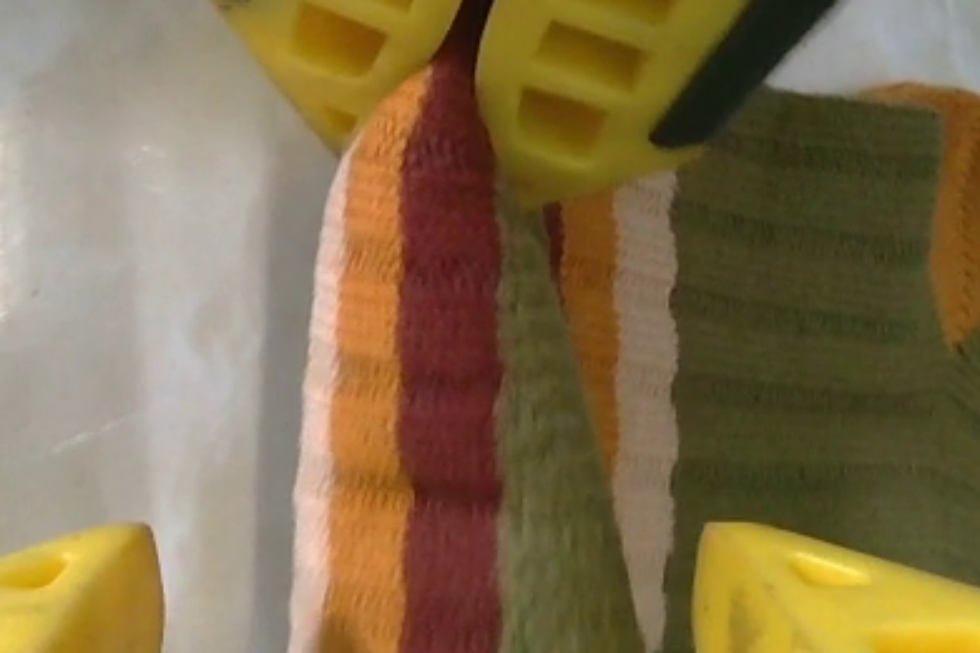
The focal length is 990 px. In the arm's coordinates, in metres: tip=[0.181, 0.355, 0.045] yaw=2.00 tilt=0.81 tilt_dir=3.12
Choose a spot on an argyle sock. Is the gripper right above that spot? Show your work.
Argyle sock: at (463, 611)
Going straight down, the gripper lands at: (429, 575)
Error right in the image ~ 0.003 m
Error up in the image ~ -0.003 m
Image right, in the arm's axes = (cos(yaw), sin(yaw)) = (cos(2.00), sin(2.00)) = (-0.416, 0.909)
Image up, in the arm's axes = (-sin(yaw), cos(yaw)) = (-0.909, -0.416)
Move = error right * image right + error up * image up = 0.003 * (-0.416, 0.909) + (-0.003) * (-0.909, -0.416) = (0.001, 0.004) m
New position = tip + move = (0.181, 0.355) + (0.001, 0.004) = (0.182, 0.359) m
Distance to move = sqrt(0.001**2 + 0.004**2) = 0.004 m
Lined up (within 0.02 m)? 0.004 < 0.02, so yes
